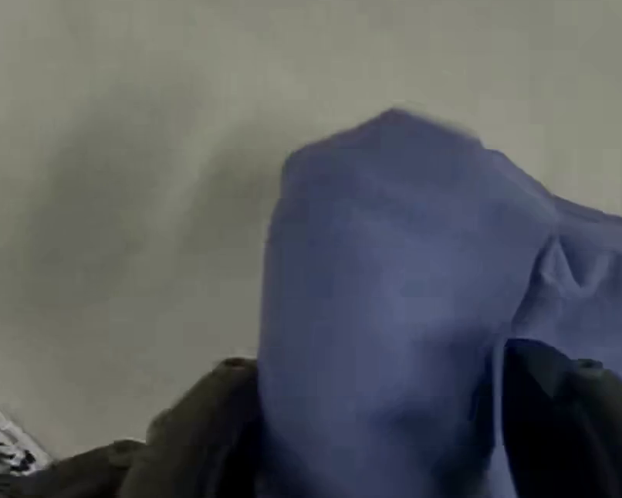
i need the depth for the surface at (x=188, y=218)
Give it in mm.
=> 170 mm
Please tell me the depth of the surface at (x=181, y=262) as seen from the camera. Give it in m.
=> 0.170 m
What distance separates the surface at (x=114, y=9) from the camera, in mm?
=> 168 mm
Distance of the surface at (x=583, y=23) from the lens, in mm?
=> 161 mm
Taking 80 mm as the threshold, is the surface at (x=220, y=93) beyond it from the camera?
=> Yep
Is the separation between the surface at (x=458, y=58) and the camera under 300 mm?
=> Yep
